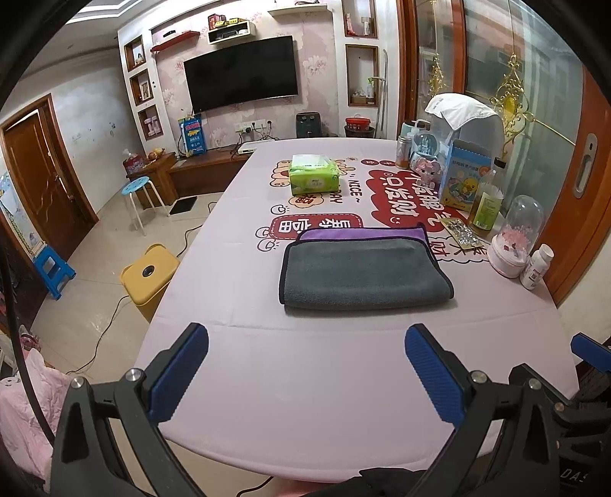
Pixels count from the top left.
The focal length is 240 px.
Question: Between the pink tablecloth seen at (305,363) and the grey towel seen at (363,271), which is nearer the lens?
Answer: pink tablecloth

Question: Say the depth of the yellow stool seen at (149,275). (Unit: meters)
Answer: 0.887

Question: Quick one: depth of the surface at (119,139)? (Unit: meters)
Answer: 2.399

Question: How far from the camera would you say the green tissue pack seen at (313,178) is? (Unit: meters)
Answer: 0.606

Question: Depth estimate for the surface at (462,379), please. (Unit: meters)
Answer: 0.063

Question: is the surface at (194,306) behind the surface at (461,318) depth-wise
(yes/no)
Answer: yes

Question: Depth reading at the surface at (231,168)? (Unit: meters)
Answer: 2.038

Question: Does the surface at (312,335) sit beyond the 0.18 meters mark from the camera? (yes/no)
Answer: yes

